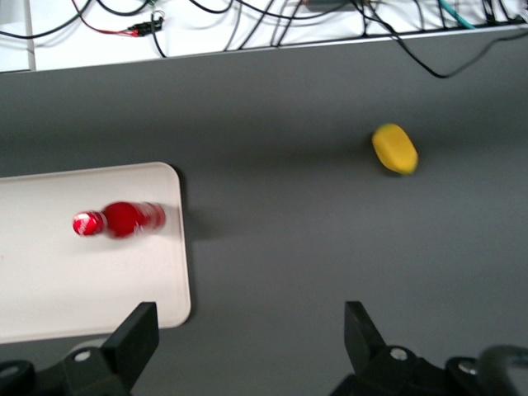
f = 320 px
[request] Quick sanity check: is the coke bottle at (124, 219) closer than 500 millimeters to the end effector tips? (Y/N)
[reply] Y
